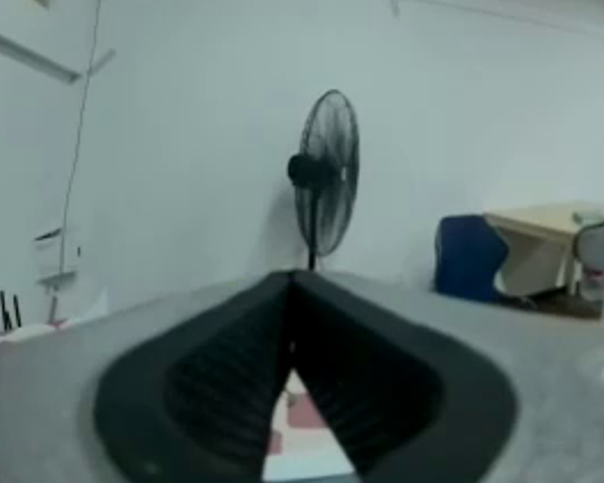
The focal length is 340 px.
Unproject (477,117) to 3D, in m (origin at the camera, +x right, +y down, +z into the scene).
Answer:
(1.137, -0.715, 2.003)

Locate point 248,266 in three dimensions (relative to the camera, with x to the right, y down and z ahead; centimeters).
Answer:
(-28.5, 14.0, 192.1)

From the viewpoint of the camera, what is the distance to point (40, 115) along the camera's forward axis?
1.18m

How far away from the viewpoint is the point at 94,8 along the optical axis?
131.4 cm

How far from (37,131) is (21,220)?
385 mm

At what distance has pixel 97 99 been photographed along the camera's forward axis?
149.7 centimetres

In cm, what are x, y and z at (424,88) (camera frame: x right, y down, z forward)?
(75.5, -86.7, 187.1)

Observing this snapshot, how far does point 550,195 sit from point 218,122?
2.38 metres

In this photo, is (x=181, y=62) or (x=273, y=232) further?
(x=273, y=232)

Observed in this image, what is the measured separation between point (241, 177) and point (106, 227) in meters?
0.76

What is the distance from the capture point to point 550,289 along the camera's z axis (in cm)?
255.9

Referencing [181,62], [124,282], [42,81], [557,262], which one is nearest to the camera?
[42,81]

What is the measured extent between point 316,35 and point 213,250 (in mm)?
1308

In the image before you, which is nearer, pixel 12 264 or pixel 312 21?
pixel 12 264

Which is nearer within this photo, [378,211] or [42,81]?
[42,81]

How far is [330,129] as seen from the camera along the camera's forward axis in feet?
4.96

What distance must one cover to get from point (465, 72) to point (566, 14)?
4.109ft

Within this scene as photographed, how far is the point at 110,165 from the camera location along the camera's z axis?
5.283 ft

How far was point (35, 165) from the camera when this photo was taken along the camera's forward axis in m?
1.23

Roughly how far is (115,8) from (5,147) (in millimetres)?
978

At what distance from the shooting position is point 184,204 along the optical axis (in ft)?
5.75

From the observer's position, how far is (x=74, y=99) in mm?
1431

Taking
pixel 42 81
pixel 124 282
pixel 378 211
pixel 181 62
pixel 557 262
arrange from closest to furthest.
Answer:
pixel 42 81
pixel 181 62
pixel 124 282
pixel 378 211
pixel 557 262
